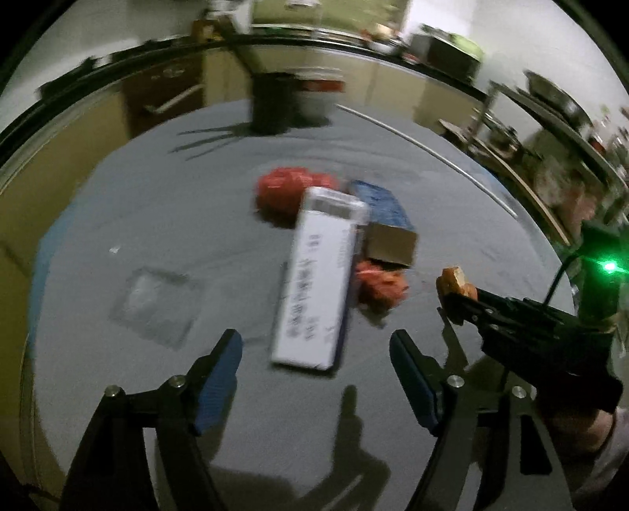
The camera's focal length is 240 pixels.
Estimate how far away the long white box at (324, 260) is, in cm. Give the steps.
Real size: about 12.7 cm
Endpoints: (302, 368), (340, 191)
Size in pixels = sqrt((340 - 302)^2 + (368 - 191)^2) = 181 px
Depth = focal length * real size / size in pixels = 240 * 12.7 / 181 = 16.8 cm
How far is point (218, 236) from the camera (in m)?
0.214
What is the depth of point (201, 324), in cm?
16.4
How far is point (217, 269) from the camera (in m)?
0.194
